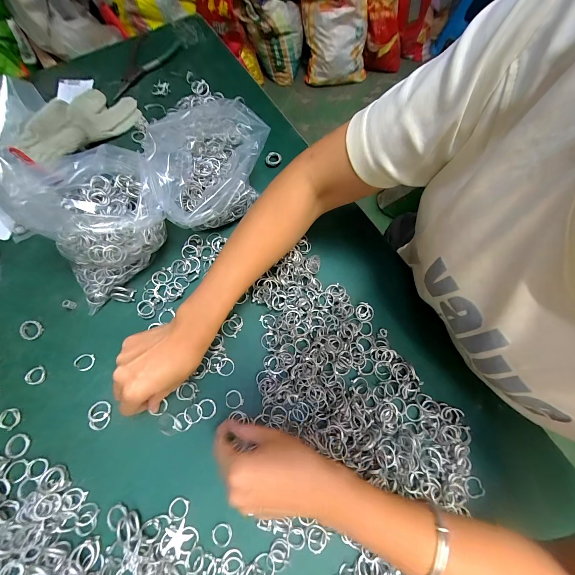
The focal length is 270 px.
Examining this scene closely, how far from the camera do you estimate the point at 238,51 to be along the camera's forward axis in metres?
1.358

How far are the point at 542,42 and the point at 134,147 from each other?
497mm

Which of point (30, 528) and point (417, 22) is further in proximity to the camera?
point (417, 22)

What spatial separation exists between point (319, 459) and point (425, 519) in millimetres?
93

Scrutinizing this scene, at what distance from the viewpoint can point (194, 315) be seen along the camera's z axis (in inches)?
10.63

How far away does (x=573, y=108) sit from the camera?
0.155m

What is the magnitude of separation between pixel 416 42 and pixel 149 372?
2358 mm

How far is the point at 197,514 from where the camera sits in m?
0.288

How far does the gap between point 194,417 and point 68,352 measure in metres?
0.181

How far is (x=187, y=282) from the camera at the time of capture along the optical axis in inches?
14.43

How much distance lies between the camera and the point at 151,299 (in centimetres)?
35.4

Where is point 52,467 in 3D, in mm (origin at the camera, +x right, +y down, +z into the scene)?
(-257, 196, 291)

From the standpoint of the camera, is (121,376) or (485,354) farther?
(121,376)

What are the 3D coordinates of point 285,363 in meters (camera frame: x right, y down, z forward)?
(-0.002, 0.096, 0.336)

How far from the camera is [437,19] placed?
1729mm

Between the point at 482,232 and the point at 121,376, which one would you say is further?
the point at 121,376

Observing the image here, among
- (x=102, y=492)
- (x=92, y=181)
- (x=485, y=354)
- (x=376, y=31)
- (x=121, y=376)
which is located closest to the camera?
(x=485, y=354)

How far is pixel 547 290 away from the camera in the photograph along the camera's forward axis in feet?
0.607

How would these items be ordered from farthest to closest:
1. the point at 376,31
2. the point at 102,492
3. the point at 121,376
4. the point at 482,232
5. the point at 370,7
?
the point at 376,31 > the point at 370,7 > the point at 102,492 > the point at 121,376 > the point at 482,232

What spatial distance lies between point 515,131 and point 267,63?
1804 millimetres

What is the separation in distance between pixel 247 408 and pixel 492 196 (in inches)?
12.48

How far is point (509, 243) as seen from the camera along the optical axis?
194mm

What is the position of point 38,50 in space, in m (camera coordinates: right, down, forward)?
(-0.895, -0.851, 0.958)
